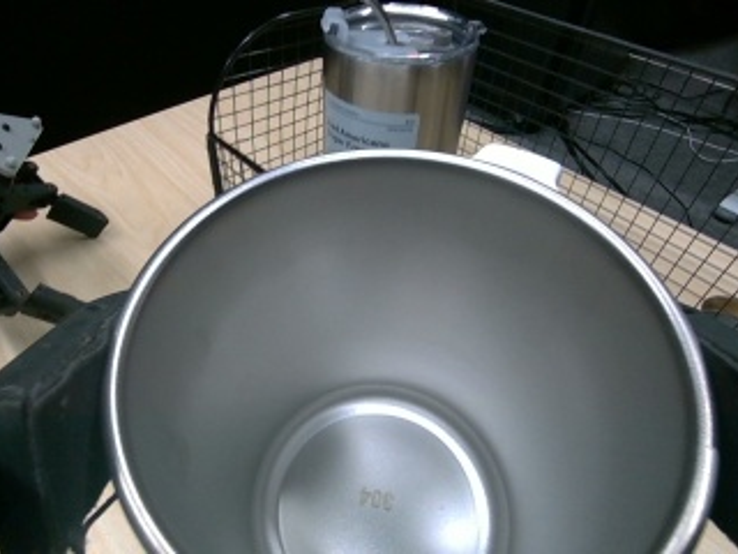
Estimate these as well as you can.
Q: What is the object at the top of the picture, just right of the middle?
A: It's a metal tumbler with a see-through lid and a straw.
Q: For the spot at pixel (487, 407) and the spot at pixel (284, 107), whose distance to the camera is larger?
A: The spot at pixel (284, 107).
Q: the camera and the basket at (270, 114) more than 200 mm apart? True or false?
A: True.
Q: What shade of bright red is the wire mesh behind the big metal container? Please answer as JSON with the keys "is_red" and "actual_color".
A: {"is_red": false, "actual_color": "black"}
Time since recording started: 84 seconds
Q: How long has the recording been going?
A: The recording has been going for 84 seconds.
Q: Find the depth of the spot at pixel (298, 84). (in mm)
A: 613 mm.
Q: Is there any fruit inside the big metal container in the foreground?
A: No, it's empty.
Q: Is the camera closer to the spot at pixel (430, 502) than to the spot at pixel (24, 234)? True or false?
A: True.
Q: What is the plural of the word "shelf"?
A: Shelves
